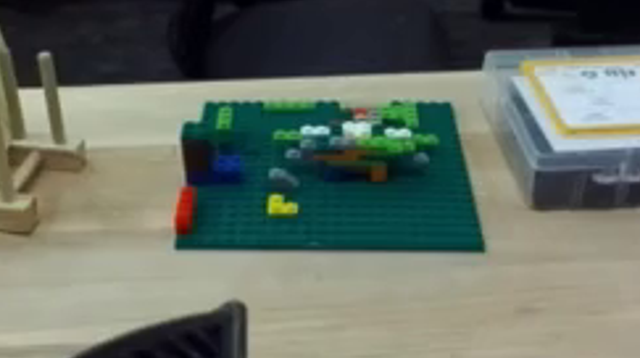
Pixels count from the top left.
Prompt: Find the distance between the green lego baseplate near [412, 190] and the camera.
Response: 53.6 centimetres.

